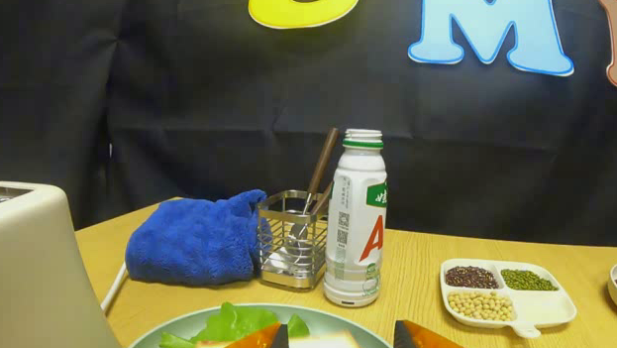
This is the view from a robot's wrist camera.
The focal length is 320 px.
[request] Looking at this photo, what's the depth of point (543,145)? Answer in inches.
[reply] About 20.0in.
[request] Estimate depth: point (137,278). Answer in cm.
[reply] About 33.1cm.
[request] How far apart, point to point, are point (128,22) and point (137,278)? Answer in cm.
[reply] About 94.7cm.
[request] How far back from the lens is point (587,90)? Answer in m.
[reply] About 0.456m.
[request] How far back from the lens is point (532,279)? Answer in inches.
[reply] About 12.4in.
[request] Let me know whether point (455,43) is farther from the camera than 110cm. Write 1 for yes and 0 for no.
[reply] 0
